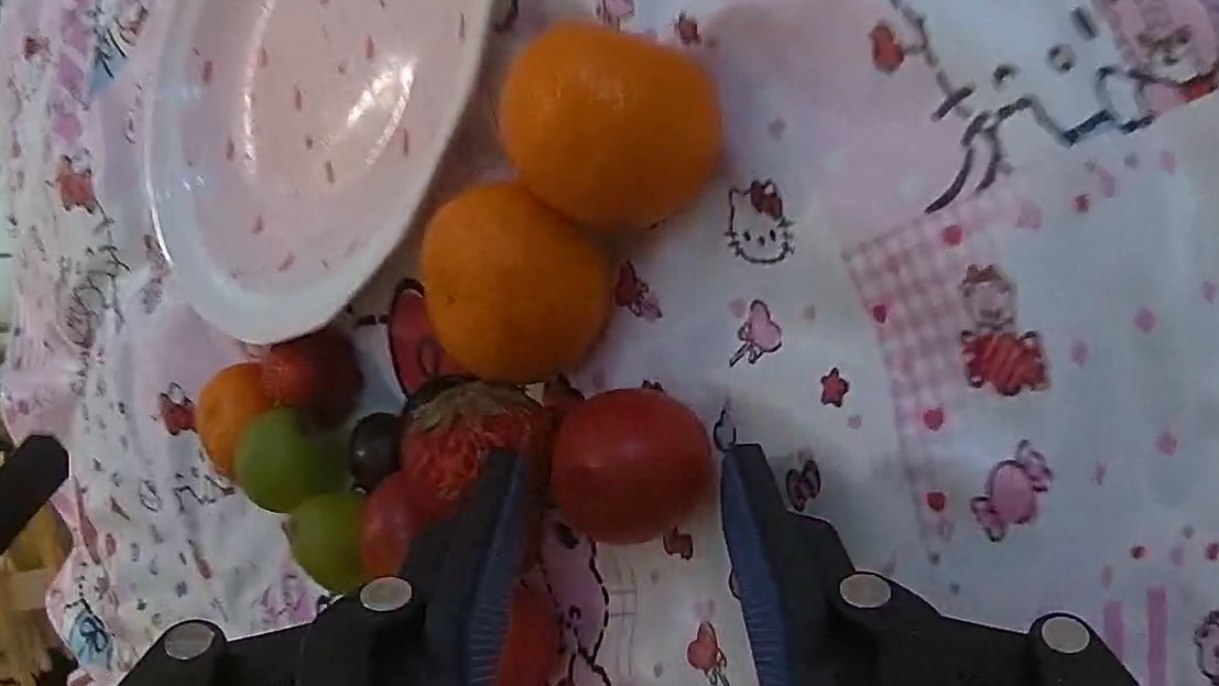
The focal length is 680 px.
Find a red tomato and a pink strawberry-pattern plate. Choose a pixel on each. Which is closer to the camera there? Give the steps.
Red tomato: pixel (631, 468), depth ≈ 12.1 cm
Pink strawberry-pattern plate: pixel (325, 31), depth ≈ 21.4 cm
Compare the depths: 12.1 < 21.4
Closer: red tomato
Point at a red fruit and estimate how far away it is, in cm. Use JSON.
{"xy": [447, 434], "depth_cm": 13.3}
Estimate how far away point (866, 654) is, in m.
0.069
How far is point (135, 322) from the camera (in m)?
0.271
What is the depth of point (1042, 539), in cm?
9.3
